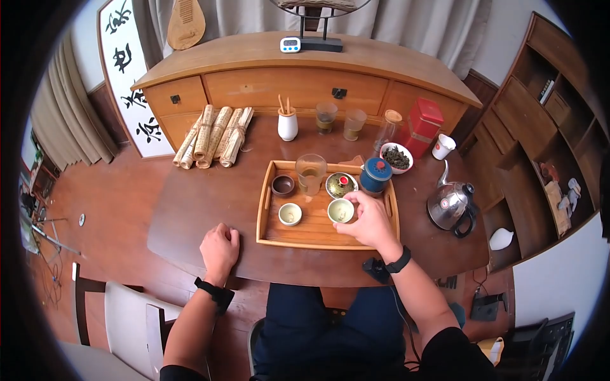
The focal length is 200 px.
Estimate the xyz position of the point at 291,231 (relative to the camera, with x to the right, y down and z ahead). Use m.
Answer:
(-0.068, 0.098, 0.488)

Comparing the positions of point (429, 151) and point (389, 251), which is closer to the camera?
point (389, 251)

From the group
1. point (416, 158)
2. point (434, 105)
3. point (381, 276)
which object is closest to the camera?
point (381, 276)

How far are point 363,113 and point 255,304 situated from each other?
1.055 meters

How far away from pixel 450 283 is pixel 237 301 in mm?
1211

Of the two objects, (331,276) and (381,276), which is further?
(331,276)

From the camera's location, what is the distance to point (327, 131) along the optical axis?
0.691 meters

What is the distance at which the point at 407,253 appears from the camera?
36.1 cm

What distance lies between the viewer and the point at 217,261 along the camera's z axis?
383 mm

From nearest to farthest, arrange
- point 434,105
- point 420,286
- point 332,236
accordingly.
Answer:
point 420,286, point 332,236, point 434,105

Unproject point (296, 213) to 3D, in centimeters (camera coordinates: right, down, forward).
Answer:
(-5.4, 5.2, 48.8)

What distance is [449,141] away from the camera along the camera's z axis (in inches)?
24.35

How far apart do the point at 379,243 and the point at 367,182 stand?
0.636 ft

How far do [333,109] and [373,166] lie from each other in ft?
0.895

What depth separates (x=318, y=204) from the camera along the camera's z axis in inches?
20.87

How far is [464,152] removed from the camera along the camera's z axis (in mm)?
1399

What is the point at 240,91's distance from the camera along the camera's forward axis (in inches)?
24.98

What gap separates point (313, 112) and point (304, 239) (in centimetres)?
51.6

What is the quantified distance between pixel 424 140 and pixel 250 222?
61.1 centimetres

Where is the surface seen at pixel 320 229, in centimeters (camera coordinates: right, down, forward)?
(0.5, 9.2, 49.8)

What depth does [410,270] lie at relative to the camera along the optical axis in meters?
0.340

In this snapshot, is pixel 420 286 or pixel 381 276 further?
pixel 381 276

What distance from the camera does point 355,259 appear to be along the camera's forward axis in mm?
468
